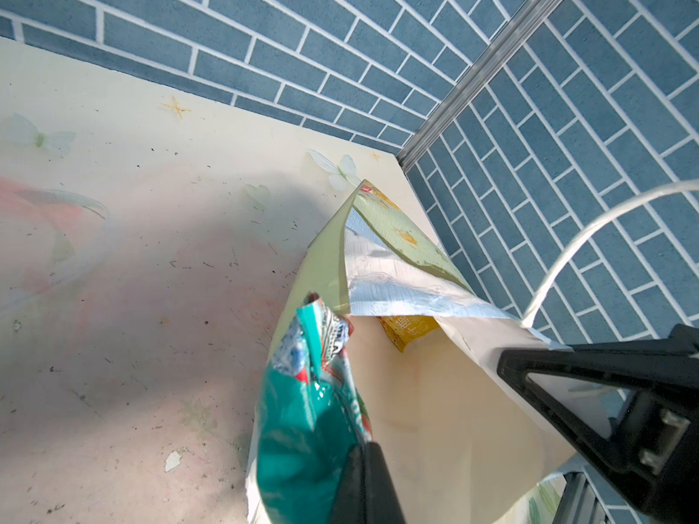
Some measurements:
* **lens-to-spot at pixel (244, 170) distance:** 407 millimetres
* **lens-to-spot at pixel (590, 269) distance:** 501 millimetres
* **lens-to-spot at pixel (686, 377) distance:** 105 millimetres
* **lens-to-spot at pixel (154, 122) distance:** 362 millimetres
